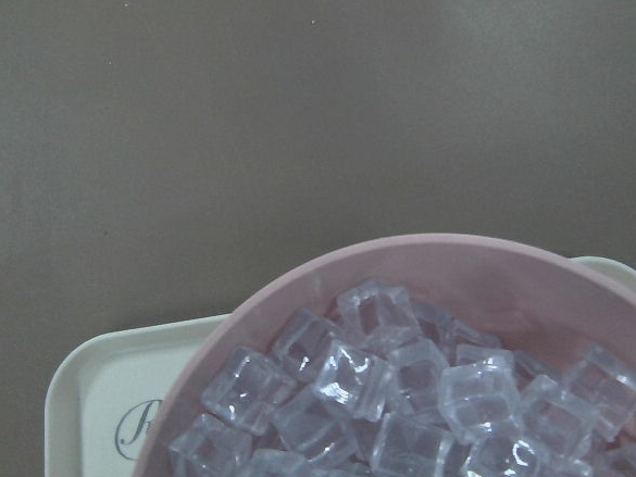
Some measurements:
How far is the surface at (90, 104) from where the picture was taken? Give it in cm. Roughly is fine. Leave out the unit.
31
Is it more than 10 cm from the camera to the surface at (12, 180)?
yes
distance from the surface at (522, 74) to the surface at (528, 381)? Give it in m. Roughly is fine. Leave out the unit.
0.19
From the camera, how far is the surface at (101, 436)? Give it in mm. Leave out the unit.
257
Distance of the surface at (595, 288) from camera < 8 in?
yes
